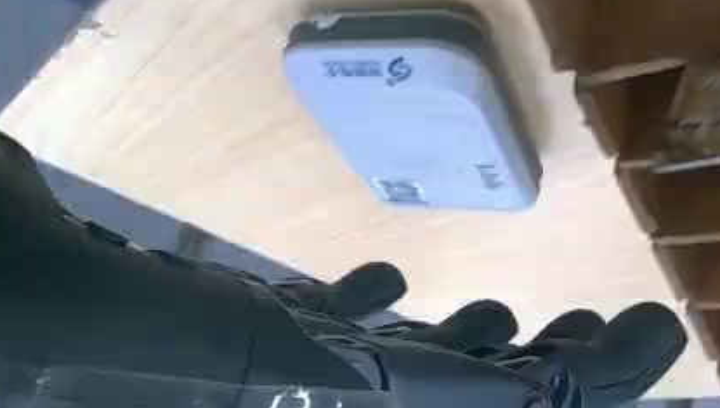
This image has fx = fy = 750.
| depth reading for pixel 613,19 | 17 cm. |
| range to pixel 674,183 | 20 cm. |
| closer one (pixel 509,289, pixel 283,151) | Pixel 283,151. |
